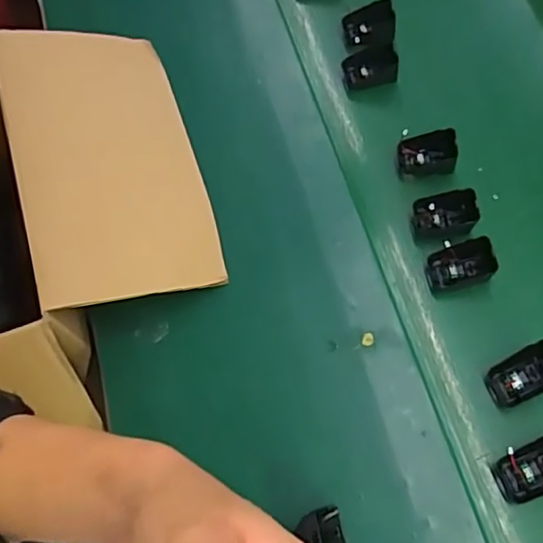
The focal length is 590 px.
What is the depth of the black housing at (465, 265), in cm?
62.5
